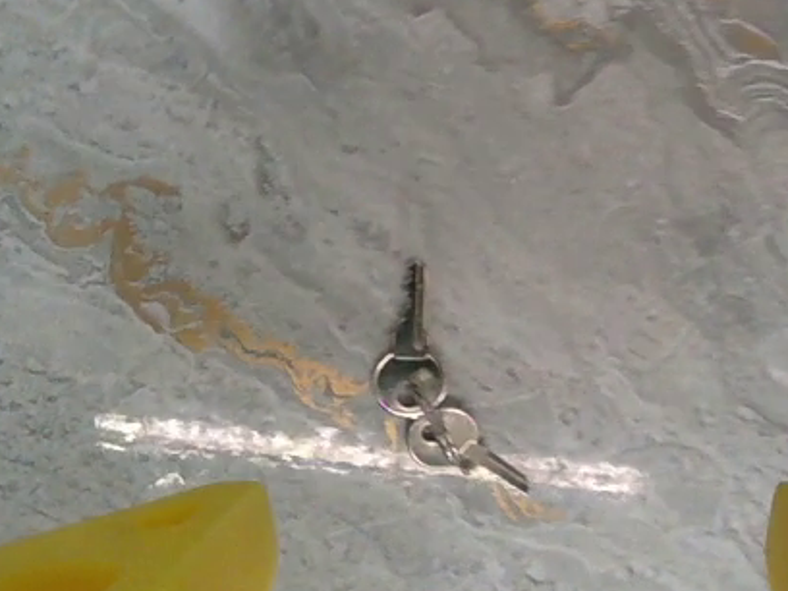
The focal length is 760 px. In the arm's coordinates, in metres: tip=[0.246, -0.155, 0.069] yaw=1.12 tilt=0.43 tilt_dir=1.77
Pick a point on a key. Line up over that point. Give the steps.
Key: at (458, 425)
Spot straight below the gripper: (409, 359)
Error right in the picture: about 0.010 m
Error up in the picture: about -0.015 m
Picture right, in the arm's axes = (cos(yaw), sin(yaw)) = (cos(1.12), sin(1.12)) = (0.436, 0.900)
Picture up, in the arm's axes = (-sin(yaw), cos(yaw)) = (-0.900, 0.436)
Move = error right * picture right + error up * picture up = 0.010 * (0.436, 0.900) + (-0.015) * (-0.900, 0.436) = (0.018, 0.002) m
Target = tip + move = (0.246, -0.155) + (0.018, 0.002) = (0.264, -0.153) m
Length of the move = sqrt(0.018^2 + 0.002^2) = 0.018 m
Already lined up (within 0.02 m)? 0.018 < 0.02, so yes
